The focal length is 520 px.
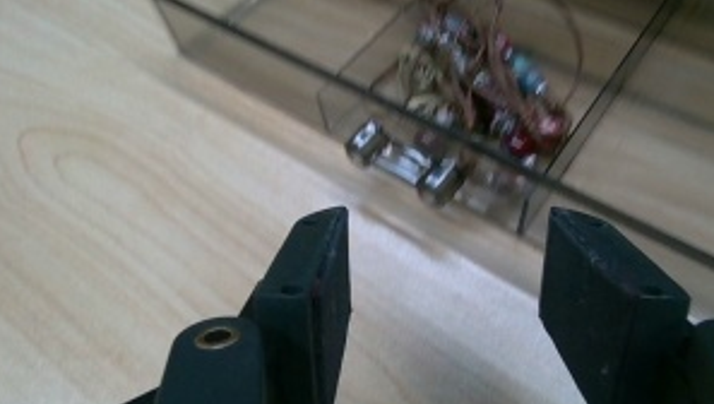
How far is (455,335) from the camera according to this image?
133mm

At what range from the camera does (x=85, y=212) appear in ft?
0.57

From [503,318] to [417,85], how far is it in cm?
8.6

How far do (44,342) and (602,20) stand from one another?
0.691 ft

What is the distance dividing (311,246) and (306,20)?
0.496ft

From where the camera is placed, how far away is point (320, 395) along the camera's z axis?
0.07 metres

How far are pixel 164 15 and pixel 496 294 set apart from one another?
0.485 ft

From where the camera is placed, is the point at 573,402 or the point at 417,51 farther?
the point at 417,51

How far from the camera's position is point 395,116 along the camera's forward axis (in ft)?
0.47

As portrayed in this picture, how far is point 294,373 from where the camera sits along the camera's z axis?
0.07 metres

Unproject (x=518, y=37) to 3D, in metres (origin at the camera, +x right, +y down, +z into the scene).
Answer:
(0.060, -0.061, 0.191)

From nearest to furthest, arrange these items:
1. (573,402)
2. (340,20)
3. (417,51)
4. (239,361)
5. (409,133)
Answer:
(239,361)
(573,402)
(409,133)
(417,51)
(340,20)

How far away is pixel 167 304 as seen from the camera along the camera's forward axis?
0.15m

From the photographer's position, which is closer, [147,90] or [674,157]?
[674,157]

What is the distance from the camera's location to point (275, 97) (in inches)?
7.50

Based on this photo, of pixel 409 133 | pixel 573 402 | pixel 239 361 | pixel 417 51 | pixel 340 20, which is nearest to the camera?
pixel 239 361

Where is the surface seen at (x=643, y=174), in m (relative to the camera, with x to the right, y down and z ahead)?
(0.087, -0.008, 0.151)

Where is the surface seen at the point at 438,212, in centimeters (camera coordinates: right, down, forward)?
(2.5, 0.3, 15.5)

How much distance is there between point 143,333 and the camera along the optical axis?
0.480 ft

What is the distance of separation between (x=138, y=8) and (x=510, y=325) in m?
0.20

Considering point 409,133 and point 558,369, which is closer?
point 558,369

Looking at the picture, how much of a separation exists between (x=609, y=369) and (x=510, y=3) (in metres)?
0.17

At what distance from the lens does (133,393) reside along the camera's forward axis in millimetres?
137
